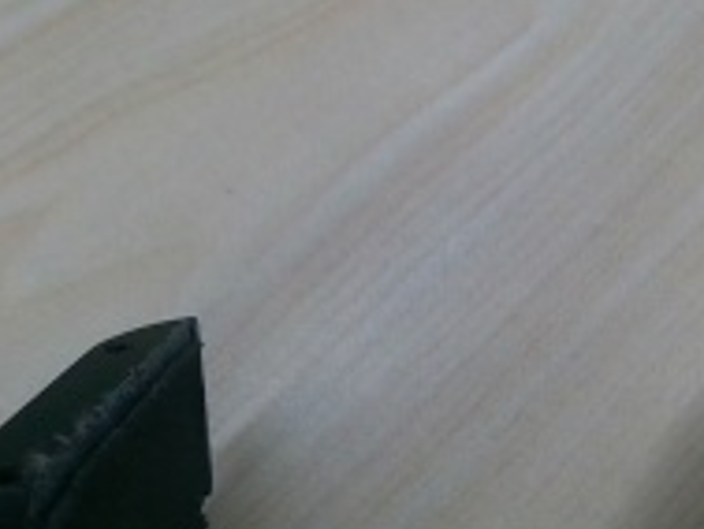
> Camera distance of pixel column 471, row 325? [millimetres]
~117 millimetres
> Camera-to-pixel column 400, row 337 range? [millimetres]
~117 millimetres
> From this vantage point, how far off is pixel column 564, row 24? [millimetres]
~144 millimetres
> Ranking pixel column 545, row 247 and pixel column 76, row 508 by distance from the camera, which comes out farther?
pixel column 545, row 247
> distance camera pixel column 463, row 333
[millimetres]
~117 millimetres
> What's the depth to pixel column 482, row 54? [millimetres]
~142 millimetres
